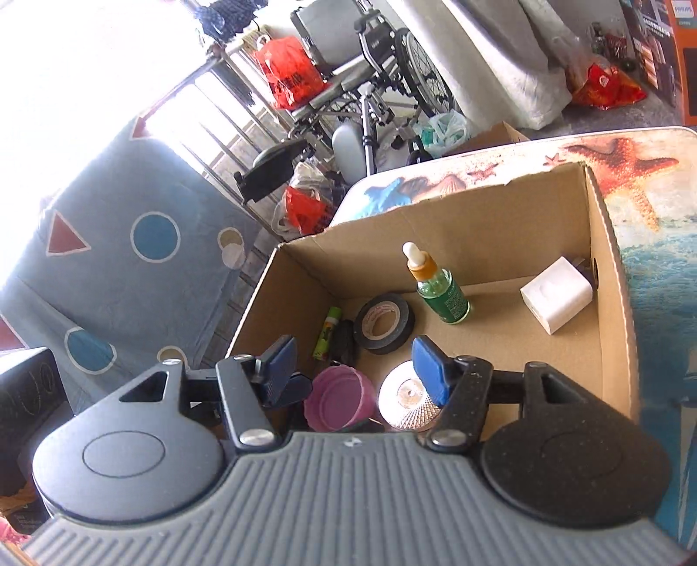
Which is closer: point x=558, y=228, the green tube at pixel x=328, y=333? Point x=558, y=228
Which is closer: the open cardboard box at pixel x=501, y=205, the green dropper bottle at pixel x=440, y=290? The open cardboard box
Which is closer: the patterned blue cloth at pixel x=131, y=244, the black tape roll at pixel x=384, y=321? The black tape roll
